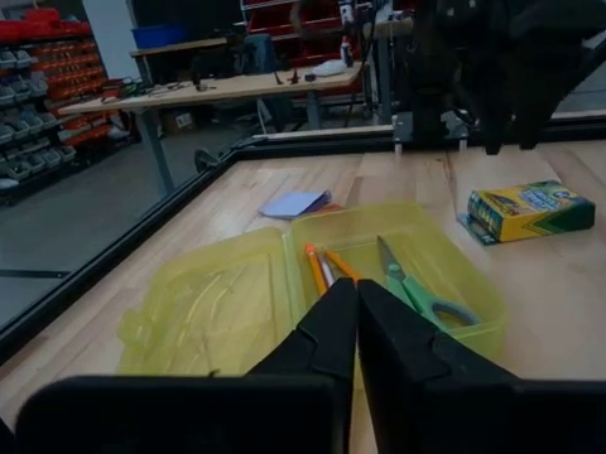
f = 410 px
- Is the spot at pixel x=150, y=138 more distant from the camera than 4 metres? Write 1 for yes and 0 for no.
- 0
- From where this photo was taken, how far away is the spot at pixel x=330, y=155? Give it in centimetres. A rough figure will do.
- 75 centimetres
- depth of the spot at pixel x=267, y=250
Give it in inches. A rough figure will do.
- 17 inches
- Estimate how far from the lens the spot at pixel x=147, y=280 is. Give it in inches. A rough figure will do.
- 18 inches
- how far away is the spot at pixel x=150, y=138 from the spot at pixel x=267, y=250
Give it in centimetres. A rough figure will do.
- 309 centimetres
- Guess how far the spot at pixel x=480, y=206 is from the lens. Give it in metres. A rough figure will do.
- 0.43 metres
